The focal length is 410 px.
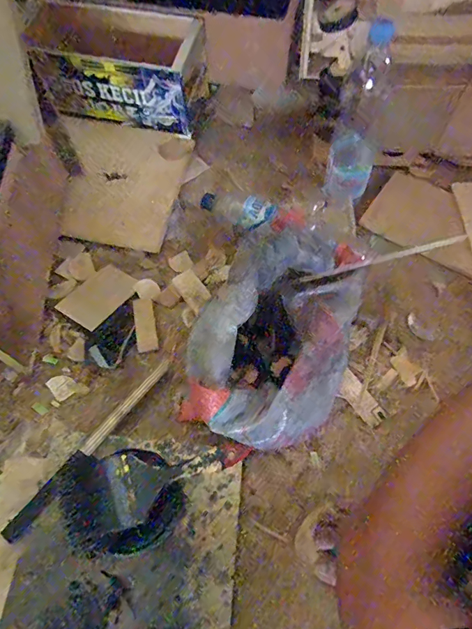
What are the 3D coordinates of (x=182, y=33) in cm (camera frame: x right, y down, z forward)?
(-10.2, -53.4, 78.6)

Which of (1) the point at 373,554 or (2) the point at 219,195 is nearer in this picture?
(1) the point at 373,554

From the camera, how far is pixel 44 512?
1.890 ft

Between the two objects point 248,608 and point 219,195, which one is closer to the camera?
point 248,608

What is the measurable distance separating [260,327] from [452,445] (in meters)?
0.342

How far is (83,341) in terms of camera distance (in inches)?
27.34

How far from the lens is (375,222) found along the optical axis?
82.3 centimetres

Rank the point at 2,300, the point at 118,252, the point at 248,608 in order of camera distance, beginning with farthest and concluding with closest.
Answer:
the point at 118,252
the point at 2,300
the point at 248,608

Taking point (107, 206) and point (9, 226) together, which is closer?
point (9, 226)

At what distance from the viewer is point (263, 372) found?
656 millimetres

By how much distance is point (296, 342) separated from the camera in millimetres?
678

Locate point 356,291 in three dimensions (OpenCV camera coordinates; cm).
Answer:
(22.0, -4.3, 75.1)

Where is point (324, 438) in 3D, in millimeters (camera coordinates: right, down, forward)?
(138, 194, 638)

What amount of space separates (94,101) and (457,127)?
0.700 metres

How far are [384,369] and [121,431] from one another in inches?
16.98

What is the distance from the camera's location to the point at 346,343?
68.3cm

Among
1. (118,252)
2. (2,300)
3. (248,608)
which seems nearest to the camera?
(248,608)

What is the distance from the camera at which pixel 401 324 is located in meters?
0.723

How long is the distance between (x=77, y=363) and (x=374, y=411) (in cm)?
49.1

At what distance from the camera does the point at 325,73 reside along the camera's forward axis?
754 mm

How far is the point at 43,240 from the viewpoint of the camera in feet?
2.501

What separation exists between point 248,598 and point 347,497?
194mm

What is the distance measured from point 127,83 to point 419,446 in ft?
2.651
